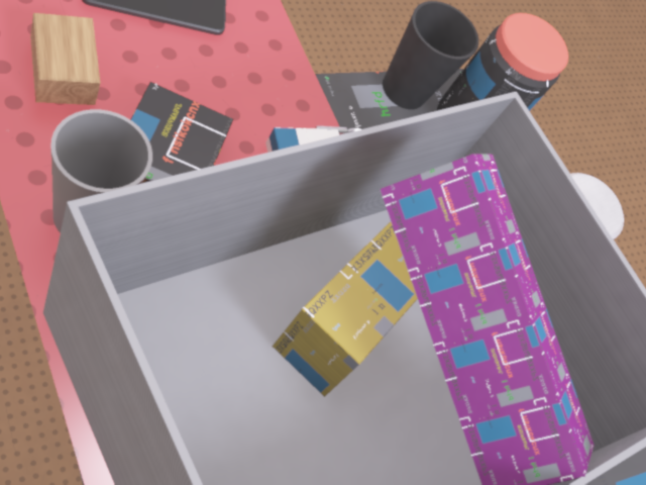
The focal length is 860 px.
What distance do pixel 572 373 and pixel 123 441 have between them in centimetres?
40.6

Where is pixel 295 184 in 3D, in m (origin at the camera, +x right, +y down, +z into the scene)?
(-0.022, -0.046, 0.679)

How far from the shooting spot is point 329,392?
0.717 m

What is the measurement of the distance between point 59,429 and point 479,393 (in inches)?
35.41

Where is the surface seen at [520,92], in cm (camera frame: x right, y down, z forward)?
(19.4, -14.7, 84.4)

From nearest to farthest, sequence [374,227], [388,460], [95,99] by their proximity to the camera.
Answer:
[388,460]
[95,99]
[374,227]

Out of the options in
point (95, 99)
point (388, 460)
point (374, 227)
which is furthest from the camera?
point (374, 227)

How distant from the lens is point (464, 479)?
0.737 m

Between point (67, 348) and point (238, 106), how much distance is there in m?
0.314

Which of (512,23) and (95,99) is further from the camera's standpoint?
(512,23)

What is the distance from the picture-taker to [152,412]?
51.1 cm

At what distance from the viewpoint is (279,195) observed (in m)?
0.683

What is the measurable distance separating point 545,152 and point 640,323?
16.2 cm

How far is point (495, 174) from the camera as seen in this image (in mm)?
634

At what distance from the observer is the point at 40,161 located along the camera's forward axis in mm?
742

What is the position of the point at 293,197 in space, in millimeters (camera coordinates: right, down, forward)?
(-24, -37, 702)

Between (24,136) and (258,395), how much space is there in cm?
30.1

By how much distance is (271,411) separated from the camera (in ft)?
2.309

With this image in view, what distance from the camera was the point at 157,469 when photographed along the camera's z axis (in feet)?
1.750

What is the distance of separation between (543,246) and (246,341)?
0.897 ft

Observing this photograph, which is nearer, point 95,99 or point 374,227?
point 95,99

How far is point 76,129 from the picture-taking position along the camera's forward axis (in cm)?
66.7
